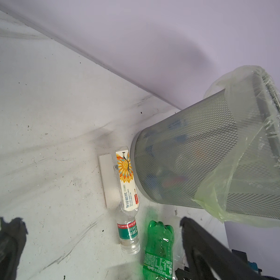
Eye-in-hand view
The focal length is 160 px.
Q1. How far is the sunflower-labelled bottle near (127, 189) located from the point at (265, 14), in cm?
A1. Around 47.7 centimeters.

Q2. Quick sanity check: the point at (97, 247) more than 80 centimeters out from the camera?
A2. No.

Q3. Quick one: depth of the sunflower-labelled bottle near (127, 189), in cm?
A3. Around 32.2 centimeters.

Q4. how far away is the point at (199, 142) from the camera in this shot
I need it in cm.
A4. Around 31.4 centimeters.

